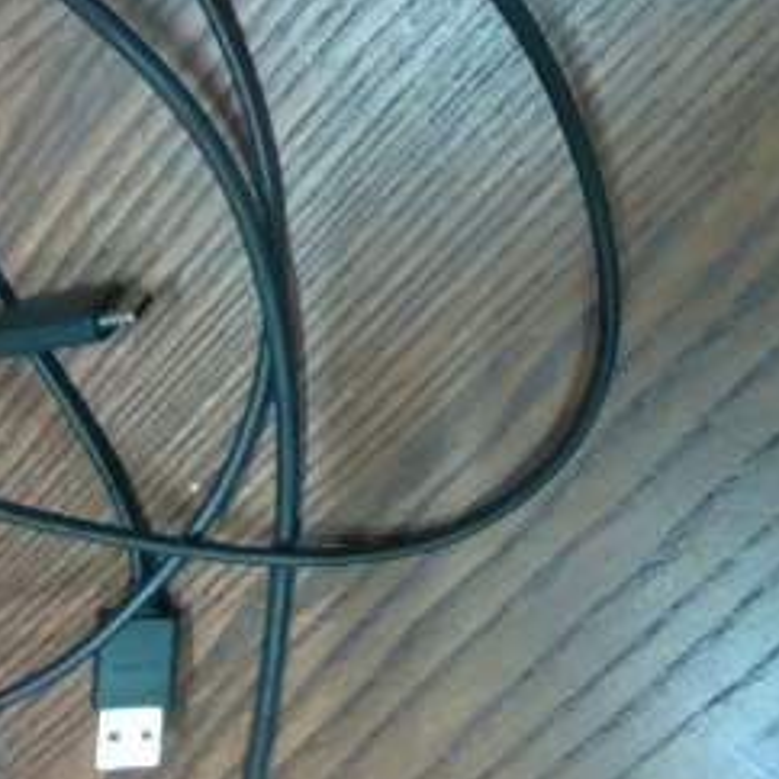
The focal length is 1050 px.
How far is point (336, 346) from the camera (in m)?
0.187
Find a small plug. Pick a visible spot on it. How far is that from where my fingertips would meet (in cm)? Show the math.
Where the fingertips would meet: at (490, 743), depth ≈ 9.5 cm
Small plug: at (140, 655), depth ≈ 20.1 cm
Ahead = object depth - fingertip depth = 20.1 - 9.5 = 10.6 cm
Right of the fingertips ≈ -6.8 cm
Down from the fingertips ≈ 2.2 cm
Straight-line distance = √(ahead² + right² + down²) = √(10.6² + (-6.8)² + 2.2²) = 12.8 cm
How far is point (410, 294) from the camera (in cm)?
18.3
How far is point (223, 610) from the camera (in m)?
0.203
